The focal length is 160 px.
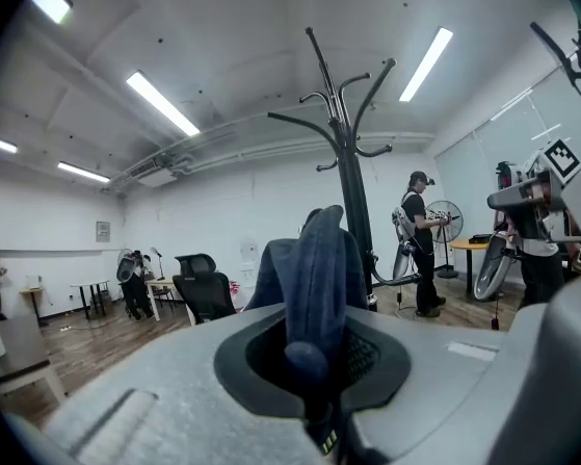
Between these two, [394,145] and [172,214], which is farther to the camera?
[172,214]

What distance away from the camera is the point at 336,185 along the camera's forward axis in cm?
287.1

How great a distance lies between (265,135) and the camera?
296.9 centimetres

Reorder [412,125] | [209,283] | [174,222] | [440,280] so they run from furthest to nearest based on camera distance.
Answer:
[174,222]
[412,125]
[440,280]
[209,283]

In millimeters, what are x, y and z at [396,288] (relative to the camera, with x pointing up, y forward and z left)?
(-1048, 2395, -1891)

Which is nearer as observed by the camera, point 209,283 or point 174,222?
point 209,283

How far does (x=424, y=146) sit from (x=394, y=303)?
3.524m

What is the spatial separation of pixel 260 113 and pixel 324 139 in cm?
115.3

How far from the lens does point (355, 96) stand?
233.4 cm

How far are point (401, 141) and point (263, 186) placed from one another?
2.950m

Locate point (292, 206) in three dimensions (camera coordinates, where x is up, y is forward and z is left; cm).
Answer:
(49.6, 295.7, -3.6)

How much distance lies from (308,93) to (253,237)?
9.907 feet

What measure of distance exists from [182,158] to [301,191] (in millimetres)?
2577

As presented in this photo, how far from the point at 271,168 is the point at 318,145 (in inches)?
41.35

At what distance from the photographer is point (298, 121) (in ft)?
1.231

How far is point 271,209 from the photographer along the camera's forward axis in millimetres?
3007

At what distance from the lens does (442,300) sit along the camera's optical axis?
1.447 m

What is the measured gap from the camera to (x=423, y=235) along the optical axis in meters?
1.338

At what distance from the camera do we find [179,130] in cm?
240.6

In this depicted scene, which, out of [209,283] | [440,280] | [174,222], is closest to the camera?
[209,283]

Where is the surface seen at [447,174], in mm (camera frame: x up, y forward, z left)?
(1162, 2158, -3162)

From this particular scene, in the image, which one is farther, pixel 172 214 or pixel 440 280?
pixel 172 214

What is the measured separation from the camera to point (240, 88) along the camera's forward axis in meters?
2.074
